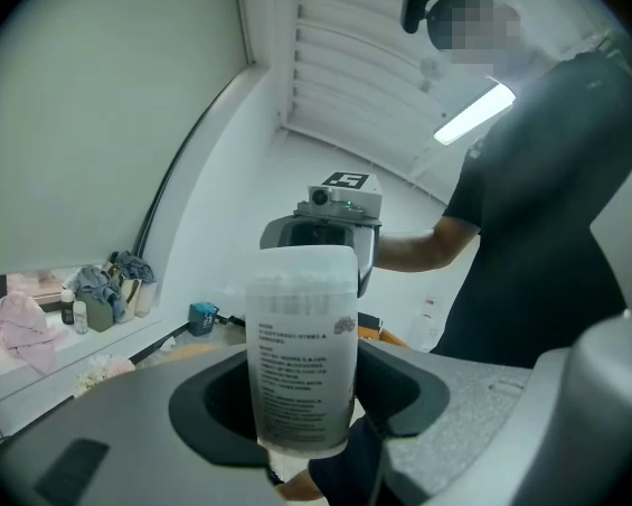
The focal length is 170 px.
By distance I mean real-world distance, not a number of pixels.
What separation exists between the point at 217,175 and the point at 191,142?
1.064 ft

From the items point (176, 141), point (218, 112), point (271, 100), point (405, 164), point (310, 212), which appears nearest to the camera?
point (310, 212)

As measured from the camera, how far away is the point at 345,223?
0.182 m

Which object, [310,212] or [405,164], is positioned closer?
[310,212]

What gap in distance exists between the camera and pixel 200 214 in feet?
3.772

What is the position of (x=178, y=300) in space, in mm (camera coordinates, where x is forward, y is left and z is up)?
(1138, 1144, -396)

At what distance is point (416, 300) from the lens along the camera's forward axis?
7.672 feet

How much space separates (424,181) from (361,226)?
284.4 cm

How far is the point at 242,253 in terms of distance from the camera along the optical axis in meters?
1.987

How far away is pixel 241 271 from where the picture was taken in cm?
198.2

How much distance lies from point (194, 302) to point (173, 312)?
328 millimetres

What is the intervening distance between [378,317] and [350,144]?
249.2cm

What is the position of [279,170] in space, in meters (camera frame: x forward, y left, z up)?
(2.085, 0.488, 1.098)

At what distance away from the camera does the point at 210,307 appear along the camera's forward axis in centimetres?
150.8

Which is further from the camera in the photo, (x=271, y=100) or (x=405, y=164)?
(x=405, y=164)

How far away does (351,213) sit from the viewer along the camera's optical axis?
192 millimetres

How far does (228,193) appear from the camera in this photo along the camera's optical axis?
4.824 ft

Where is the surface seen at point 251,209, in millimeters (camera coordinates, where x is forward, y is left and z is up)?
(2016, 819, 548)

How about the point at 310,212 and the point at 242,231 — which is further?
the point at 242,231

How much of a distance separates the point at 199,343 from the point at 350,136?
3.130m

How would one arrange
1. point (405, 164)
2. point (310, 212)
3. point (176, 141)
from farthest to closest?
point (405, 164)
point (176, 141)
point (310, 212)

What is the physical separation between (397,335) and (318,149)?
299.1 cm

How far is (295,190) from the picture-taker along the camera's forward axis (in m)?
2.113
